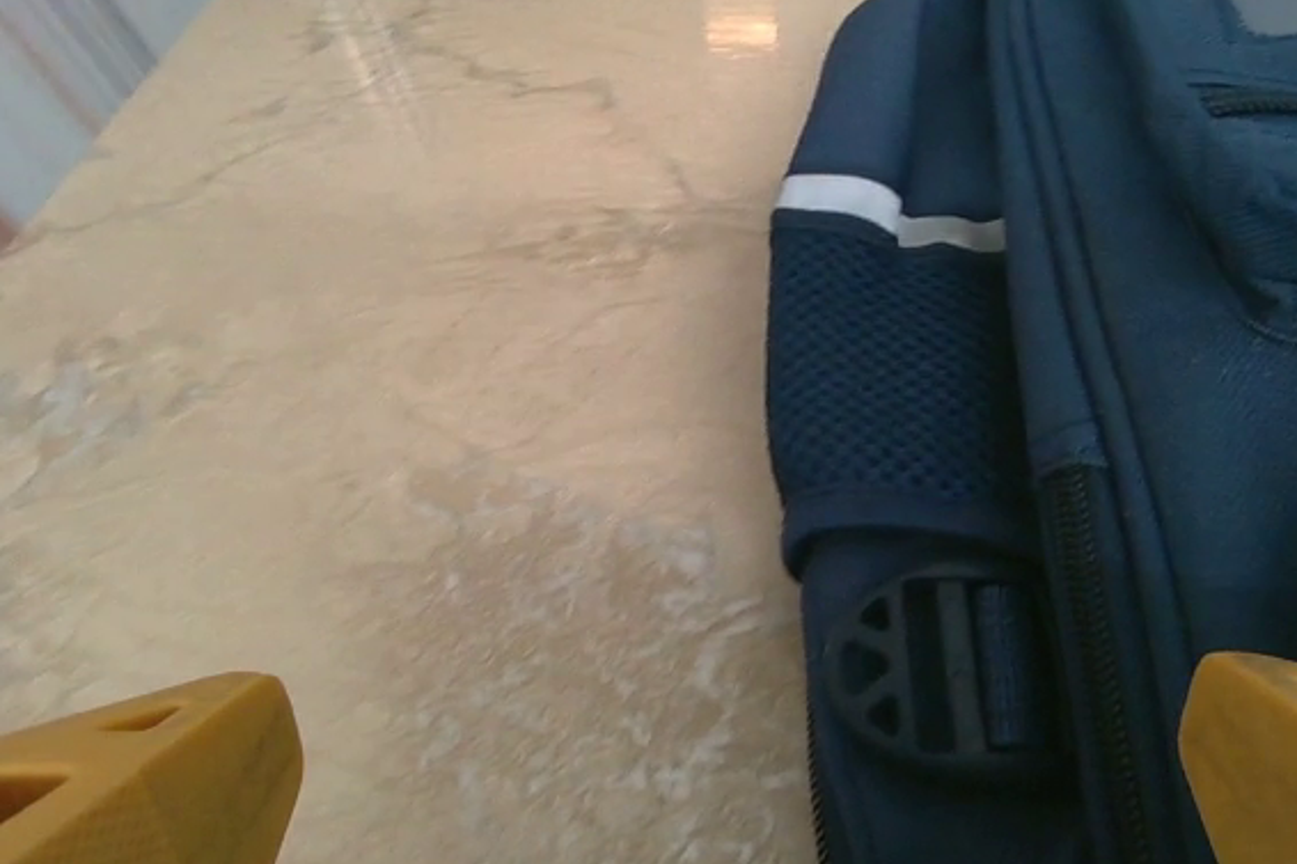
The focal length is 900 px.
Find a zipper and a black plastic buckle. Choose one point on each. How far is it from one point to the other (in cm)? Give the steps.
Zipper: at (1078, 548), depth ≈ 12.9 cm
Black plastic buckle: at (940, 668), depth ≈ 13.8 cm
Difference across the image ≈ 2.7 cm
Depth difference = 13.8 - 12.9 = 0.9 cm
Distance = sqrt(difference across the image^2 + depth difference^2) = sqrt(2.7^2 + 0.9^2) = 2.8 cm
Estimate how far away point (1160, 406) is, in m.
0.128
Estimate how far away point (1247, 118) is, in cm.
14.1
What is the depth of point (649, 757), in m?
0.164
